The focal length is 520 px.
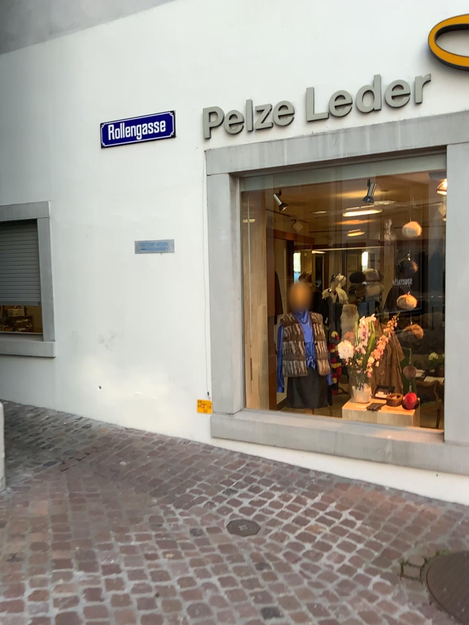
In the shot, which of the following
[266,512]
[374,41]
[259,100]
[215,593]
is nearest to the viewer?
[215,593]

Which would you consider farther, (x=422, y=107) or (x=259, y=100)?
(x=259, y=100)

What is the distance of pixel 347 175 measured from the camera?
3752mm

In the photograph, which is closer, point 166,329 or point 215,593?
point 215,593

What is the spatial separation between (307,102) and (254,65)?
53 centimetres

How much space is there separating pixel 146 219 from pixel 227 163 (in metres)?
0.85

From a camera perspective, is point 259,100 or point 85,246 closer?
point 259,100

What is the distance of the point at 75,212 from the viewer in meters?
4.67

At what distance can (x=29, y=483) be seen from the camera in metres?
3.33

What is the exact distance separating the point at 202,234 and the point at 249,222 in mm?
505

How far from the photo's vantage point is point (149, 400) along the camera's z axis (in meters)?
4.48

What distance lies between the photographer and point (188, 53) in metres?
4.05

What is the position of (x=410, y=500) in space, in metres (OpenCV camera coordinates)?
(1.15, 1.24, 3.41)

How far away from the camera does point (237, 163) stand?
395cm

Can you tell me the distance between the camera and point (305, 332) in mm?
4582

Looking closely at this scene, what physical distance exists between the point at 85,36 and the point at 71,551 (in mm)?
4071

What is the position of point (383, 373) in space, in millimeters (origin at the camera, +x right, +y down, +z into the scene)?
(1260, 535, 4422)

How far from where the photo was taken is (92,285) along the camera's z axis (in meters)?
4.65

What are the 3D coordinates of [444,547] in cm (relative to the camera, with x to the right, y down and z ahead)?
(116, 131, 288)

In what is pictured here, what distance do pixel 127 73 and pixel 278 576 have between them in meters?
3.88

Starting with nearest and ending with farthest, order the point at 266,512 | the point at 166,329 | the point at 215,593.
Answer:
the point at 215,593 < the point at 266,512 < the point at 166,329

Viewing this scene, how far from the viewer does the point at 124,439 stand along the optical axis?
4.28 meters

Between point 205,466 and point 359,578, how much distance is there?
1519 millimetres
